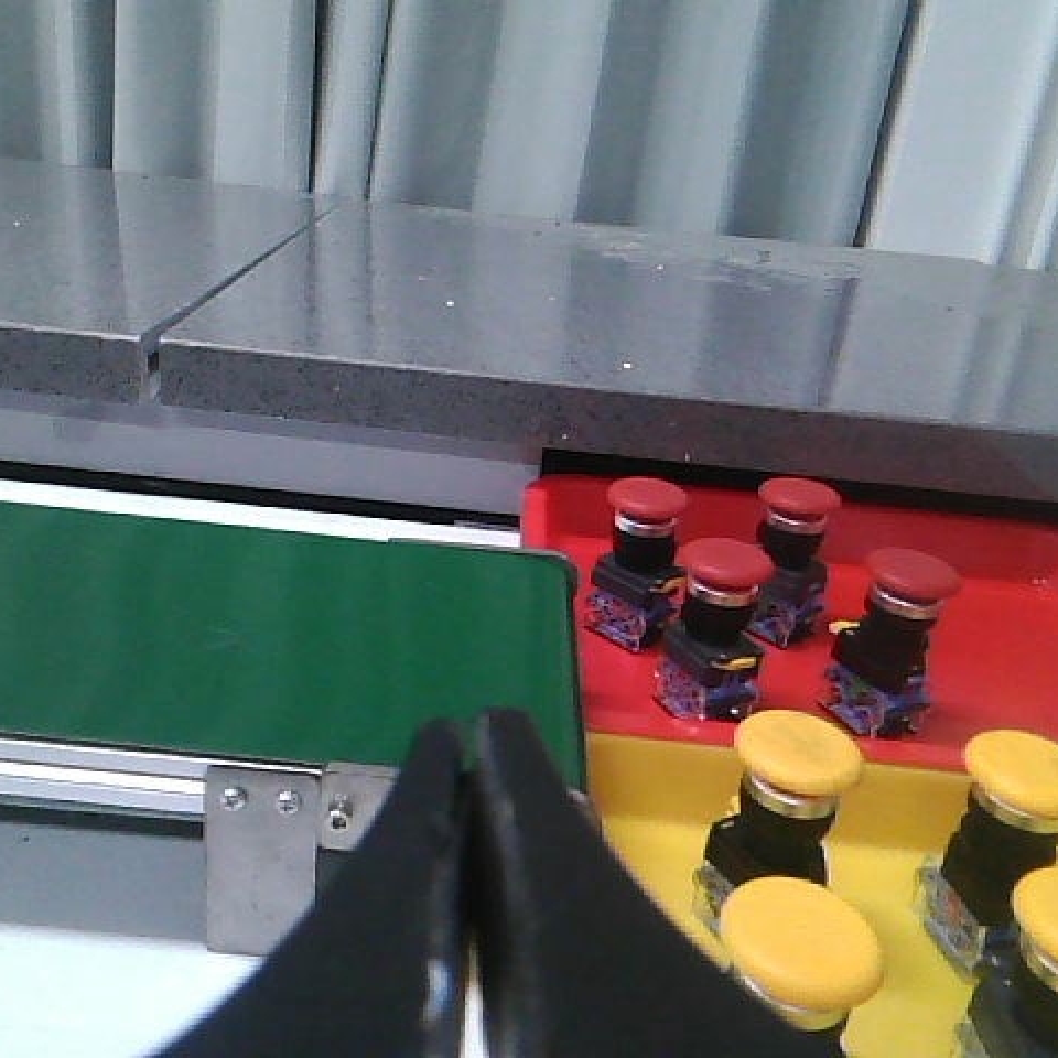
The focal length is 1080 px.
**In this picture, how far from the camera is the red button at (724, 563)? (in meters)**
0.436

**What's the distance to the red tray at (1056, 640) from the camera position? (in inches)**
22.1

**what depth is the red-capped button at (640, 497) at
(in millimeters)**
494

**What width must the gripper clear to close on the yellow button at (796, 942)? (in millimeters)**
36

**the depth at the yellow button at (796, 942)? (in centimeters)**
25.6

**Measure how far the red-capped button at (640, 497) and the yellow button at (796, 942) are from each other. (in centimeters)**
26.0

